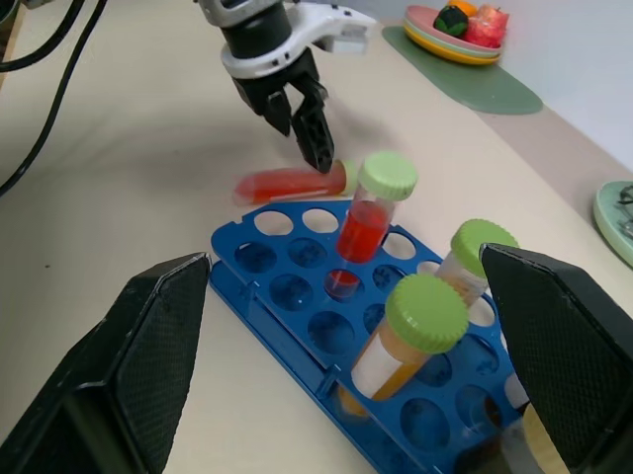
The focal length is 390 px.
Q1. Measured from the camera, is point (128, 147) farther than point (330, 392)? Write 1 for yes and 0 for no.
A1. 1

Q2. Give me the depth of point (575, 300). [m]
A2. about 0.067 m

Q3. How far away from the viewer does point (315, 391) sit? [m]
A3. about 0.240 m

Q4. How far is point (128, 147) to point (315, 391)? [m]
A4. about 0.274 m

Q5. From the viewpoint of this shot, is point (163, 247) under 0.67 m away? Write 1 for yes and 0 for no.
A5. 1

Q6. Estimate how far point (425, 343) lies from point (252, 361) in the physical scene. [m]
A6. about 0.131 m

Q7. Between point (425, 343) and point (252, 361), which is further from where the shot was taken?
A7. point (252, 361)

